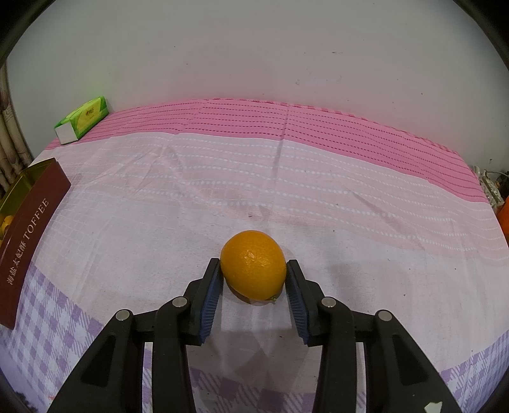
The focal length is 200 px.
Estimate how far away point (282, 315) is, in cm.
10.4
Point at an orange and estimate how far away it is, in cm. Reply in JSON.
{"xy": [253, 264], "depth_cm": 9.9}
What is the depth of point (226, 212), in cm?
15.4
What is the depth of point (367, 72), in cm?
23.3
